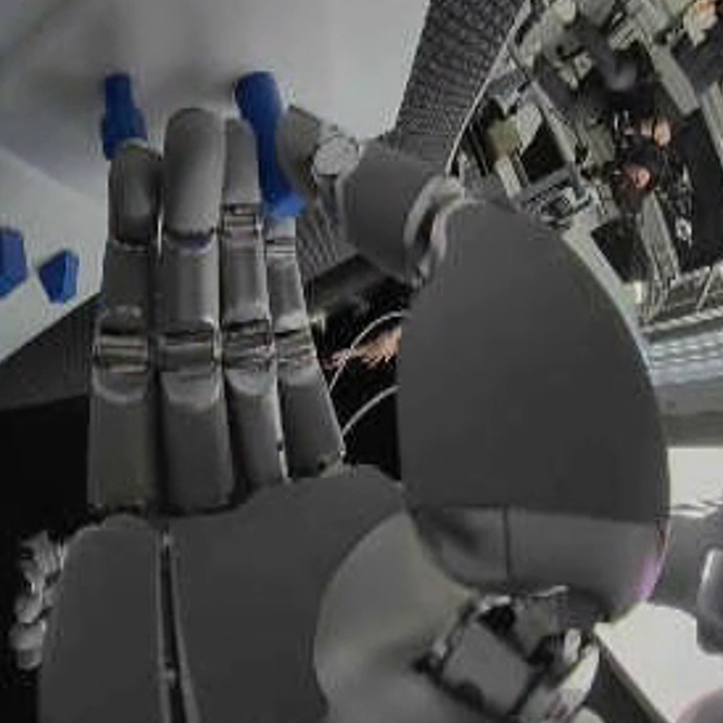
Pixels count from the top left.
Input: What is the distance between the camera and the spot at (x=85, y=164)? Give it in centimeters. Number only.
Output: 9.8
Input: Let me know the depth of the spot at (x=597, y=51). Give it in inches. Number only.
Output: 60.6
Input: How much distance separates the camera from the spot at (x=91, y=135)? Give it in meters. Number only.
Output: 0.087
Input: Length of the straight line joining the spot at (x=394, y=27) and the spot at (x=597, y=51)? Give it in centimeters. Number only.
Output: 246.0
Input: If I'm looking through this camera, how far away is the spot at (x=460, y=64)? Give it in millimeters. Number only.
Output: 184
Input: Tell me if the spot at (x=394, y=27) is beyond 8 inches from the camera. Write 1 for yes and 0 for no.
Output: 0
